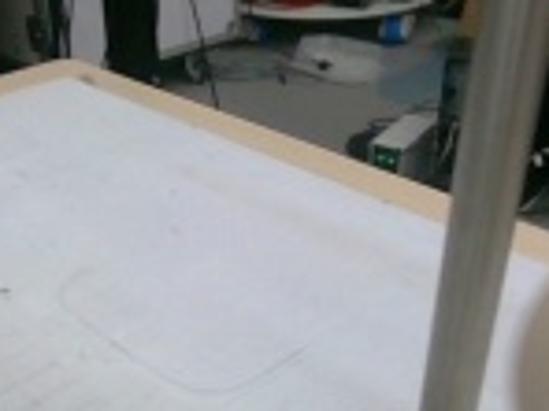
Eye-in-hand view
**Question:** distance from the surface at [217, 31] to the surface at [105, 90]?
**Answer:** around 201.1 cm

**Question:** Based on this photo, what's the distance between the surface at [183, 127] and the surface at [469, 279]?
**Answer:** around 47.5 cm

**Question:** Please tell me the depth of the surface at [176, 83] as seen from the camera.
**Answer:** around 265.8 cm

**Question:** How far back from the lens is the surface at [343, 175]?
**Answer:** around 60.5 cm

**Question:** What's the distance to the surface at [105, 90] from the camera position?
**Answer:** around 76.6 cm

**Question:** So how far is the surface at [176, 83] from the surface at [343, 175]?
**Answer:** around 212.1 cm

